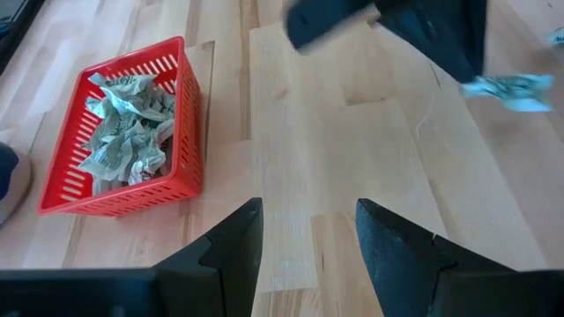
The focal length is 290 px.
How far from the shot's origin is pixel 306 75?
276mm

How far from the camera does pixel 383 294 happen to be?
0.274ft

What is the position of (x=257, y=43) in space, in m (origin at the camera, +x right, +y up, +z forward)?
(-0.030, 0.131, 0.318)

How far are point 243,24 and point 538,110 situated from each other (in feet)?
0.98

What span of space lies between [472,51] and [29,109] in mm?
490

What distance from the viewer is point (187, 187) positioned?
21.5cm

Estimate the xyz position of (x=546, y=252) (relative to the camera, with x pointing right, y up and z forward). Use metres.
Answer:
(0.153, -0.053, 0.164)

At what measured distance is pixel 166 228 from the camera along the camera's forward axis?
9.25 inches

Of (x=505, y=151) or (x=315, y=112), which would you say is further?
(x=315, y=112)

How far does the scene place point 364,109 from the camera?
0.24 metres

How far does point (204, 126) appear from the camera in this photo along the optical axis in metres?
0.28

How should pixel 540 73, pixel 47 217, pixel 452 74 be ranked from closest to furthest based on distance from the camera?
1. pixel 452 74
2. pixel 540 73
3. pixel 47 217

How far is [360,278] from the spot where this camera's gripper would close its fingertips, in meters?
0.10

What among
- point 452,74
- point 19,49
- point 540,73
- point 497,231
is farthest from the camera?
point 19,49

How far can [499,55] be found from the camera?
0.23 m

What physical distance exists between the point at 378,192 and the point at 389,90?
95 mm

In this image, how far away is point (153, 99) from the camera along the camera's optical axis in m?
0.27

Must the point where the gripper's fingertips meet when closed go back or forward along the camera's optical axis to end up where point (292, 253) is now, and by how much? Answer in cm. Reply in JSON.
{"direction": "forward", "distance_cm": 9.1}

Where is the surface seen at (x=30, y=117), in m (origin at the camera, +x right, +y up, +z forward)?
(-0.324, 0.056, 0.360)

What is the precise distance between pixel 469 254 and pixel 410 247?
0.01 m

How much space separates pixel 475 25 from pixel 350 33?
0.13m

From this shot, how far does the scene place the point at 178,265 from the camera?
0.192 feet

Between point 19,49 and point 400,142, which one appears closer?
point 400,142

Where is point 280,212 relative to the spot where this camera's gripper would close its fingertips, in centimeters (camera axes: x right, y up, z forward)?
(-1.3, -2.0, 10.7)

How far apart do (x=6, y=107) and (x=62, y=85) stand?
85mm

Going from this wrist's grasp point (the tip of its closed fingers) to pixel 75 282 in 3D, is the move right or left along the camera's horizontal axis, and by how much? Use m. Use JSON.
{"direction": "left", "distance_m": 0.036}
